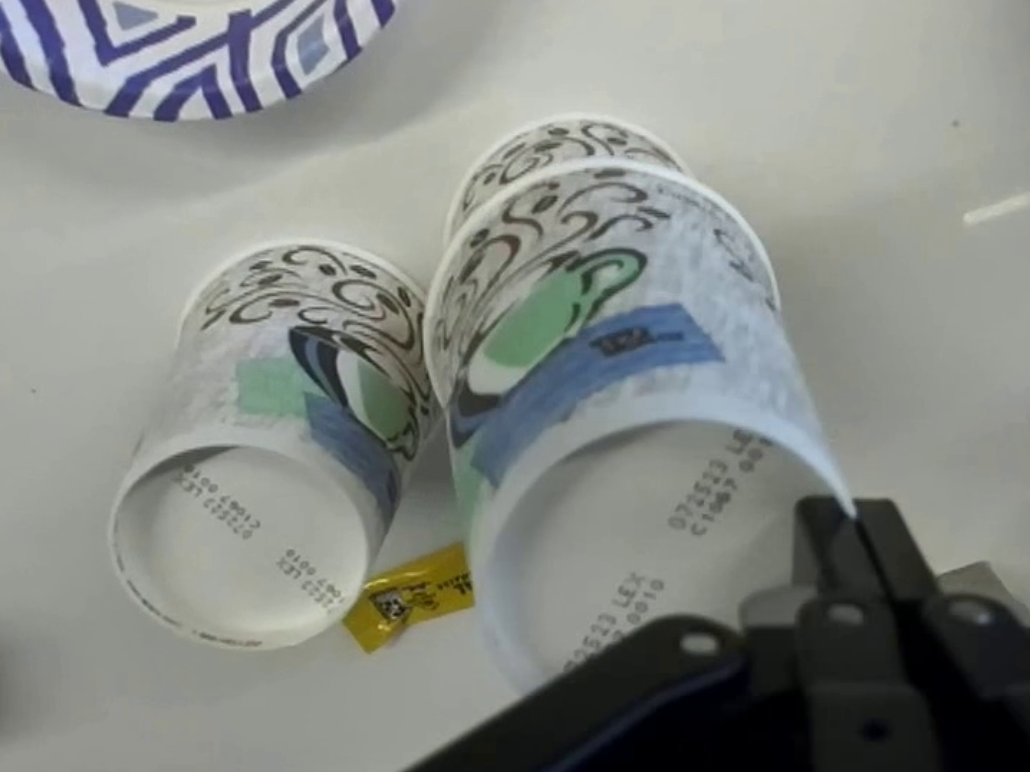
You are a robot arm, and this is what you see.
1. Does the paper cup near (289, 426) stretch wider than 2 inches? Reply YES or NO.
YES.
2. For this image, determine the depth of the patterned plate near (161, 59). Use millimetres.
About 281 millimetres.
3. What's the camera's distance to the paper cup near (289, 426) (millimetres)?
About 250 millimetres.
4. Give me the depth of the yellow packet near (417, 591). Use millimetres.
About 391 millimetres.
